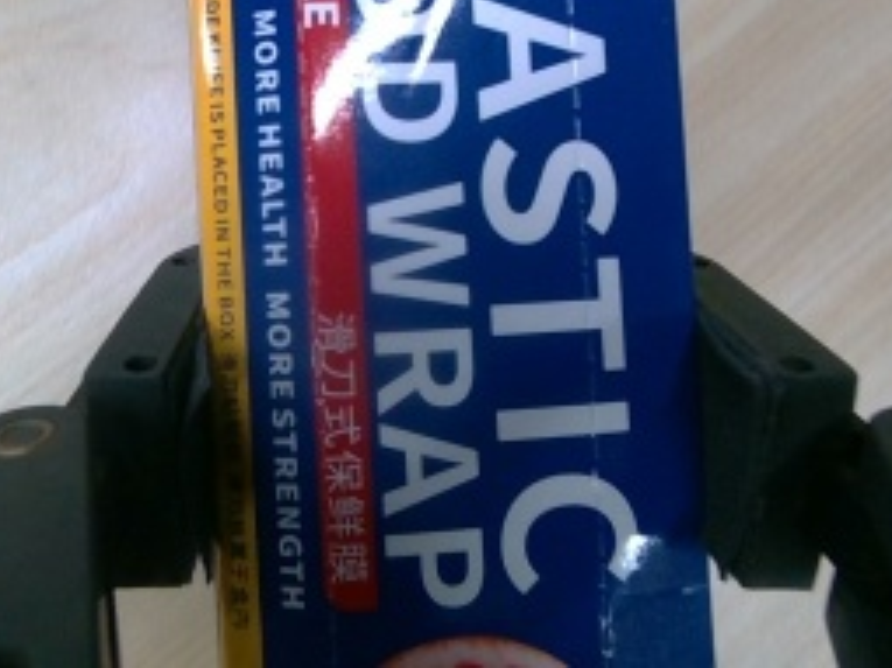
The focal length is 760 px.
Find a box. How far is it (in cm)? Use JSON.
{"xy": [442, 162], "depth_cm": 7.6}
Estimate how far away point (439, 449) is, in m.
0.075
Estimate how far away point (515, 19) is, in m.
0.077
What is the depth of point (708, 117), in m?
0.142
